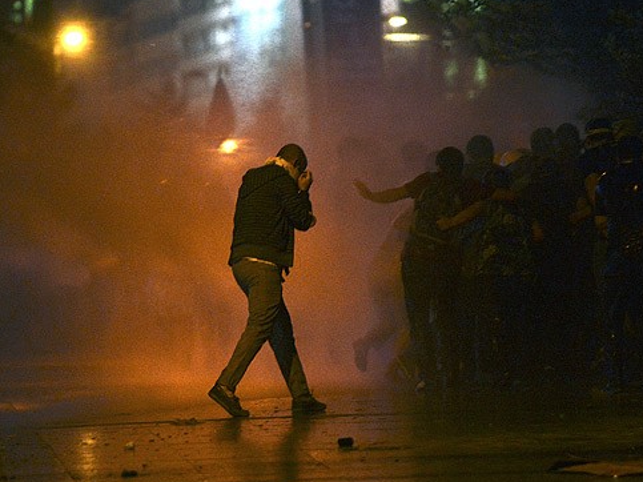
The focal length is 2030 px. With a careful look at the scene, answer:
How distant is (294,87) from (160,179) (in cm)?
632

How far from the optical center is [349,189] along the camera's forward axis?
19.1 metres

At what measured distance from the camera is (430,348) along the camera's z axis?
585 inches

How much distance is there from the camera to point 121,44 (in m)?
43.5

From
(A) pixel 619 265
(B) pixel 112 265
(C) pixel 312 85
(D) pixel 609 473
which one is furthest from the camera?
(C) pixel 312 85

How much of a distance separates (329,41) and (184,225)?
6.48 m

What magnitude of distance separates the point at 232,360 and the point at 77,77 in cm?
2719

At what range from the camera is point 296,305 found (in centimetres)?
2245

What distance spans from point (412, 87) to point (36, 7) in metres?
16.2

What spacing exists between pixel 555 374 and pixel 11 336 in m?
13.8

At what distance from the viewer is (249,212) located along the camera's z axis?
13107mm

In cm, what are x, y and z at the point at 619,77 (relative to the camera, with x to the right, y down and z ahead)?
(258, -141, 1757)

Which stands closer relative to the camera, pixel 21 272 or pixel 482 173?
pixel 482 173

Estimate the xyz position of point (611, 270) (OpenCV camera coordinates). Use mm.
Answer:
(2022, 209, 14144)

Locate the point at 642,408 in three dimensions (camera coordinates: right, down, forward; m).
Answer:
(2.01, 1.05, 12.73)

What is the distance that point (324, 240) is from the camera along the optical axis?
22423mm

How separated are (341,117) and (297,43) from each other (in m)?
6.81

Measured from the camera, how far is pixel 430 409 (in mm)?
12881

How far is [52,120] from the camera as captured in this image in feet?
120

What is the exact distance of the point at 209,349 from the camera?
2077cm

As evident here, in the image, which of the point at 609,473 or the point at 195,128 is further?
the point at 195,128

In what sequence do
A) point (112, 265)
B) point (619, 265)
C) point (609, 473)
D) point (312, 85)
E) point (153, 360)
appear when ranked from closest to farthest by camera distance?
point (609, 473) < point (619, 265) < point (153, 360) < point (112, 265) < point (312, 85)

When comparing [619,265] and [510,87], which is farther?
[510,87]
